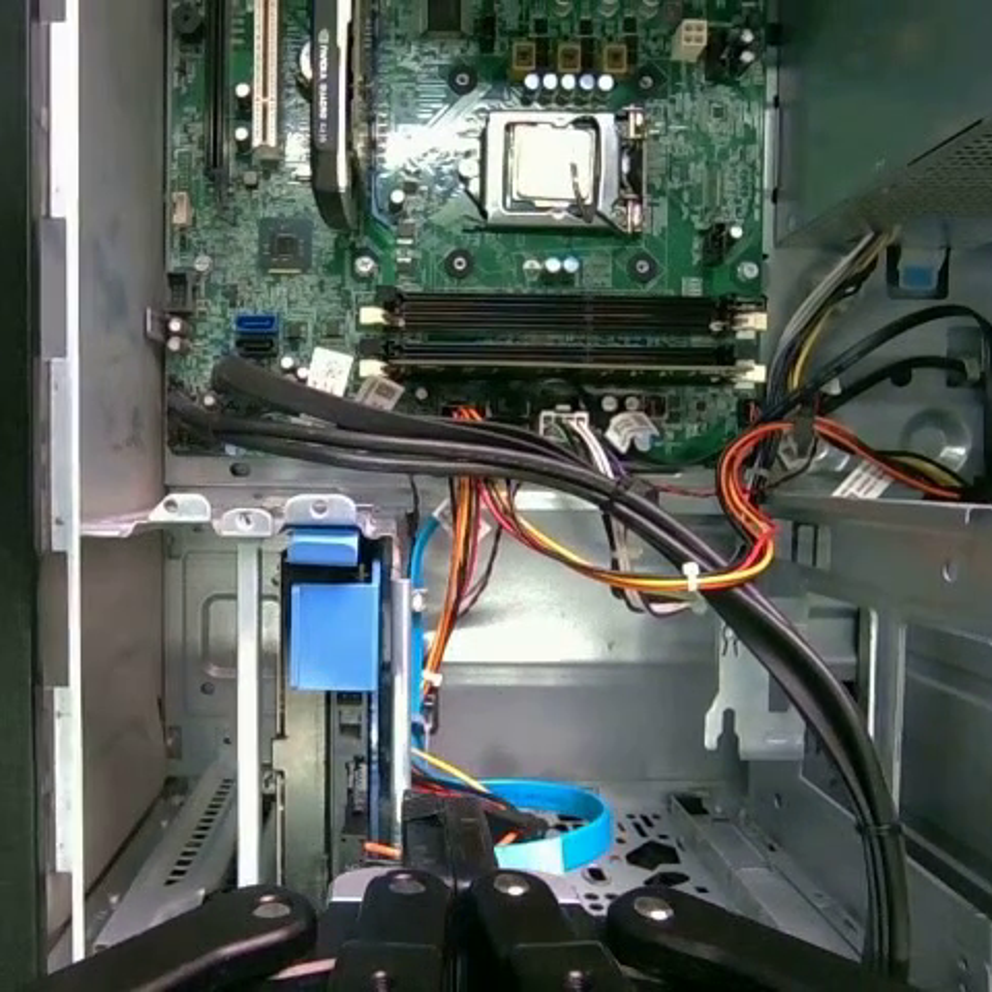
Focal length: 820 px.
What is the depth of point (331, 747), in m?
0.204
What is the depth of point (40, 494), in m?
0.184
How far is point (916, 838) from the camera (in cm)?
29.9
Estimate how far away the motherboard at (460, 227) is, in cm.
33.5
